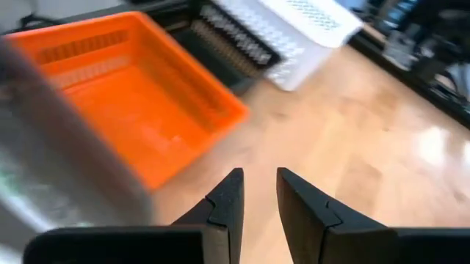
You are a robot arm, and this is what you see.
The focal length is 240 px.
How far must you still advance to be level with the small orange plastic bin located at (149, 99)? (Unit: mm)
145 mm
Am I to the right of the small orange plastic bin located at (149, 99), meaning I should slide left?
Yes
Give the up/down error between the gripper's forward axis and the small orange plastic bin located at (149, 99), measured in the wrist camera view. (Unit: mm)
Up: 6 mm
